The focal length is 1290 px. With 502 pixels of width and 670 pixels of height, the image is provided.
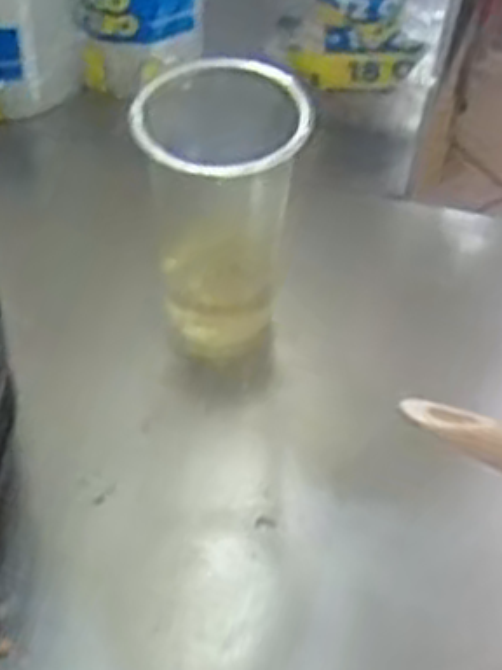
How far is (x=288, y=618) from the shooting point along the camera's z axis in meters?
0.65

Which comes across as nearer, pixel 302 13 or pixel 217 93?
pixel 217 93

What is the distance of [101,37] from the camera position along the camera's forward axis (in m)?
0.88

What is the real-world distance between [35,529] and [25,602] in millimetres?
41

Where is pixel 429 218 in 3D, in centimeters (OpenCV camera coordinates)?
(11.2, -7.4, 82.7)

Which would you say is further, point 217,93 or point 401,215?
point 401,215

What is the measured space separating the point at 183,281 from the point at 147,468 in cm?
11.2

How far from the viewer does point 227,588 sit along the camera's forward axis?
662mm

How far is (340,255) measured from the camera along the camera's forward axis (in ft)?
2.58

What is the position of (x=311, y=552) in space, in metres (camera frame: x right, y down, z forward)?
(0.029, 0.109, 0.671)

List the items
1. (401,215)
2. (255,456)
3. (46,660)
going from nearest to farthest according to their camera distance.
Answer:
(46,660)
(255,456)
(401,215)

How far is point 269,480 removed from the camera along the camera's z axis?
2.289 feet

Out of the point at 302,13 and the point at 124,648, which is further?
the point at 302,13

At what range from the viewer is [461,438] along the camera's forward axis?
49.5cm

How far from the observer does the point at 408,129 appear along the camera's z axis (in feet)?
3.02

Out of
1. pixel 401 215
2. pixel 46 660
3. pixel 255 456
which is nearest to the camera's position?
pixel 46 660

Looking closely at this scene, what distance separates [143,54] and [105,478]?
32.5 cm

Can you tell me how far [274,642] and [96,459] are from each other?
0.14 m

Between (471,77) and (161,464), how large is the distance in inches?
71.21

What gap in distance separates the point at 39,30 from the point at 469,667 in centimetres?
48.7

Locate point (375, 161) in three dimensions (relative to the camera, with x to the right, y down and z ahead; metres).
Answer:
(0.090, -0.126, 0.937)

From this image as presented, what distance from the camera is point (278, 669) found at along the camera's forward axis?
63.6cm

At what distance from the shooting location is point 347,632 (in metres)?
0.65
